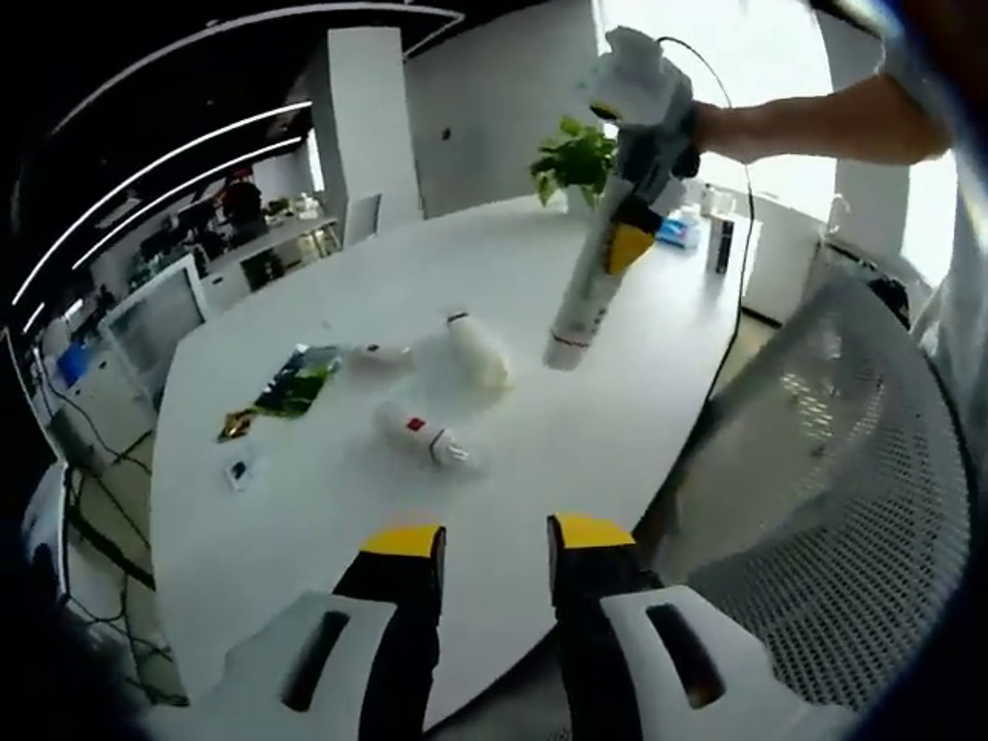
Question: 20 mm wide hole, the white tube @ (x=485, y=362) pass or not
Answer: No

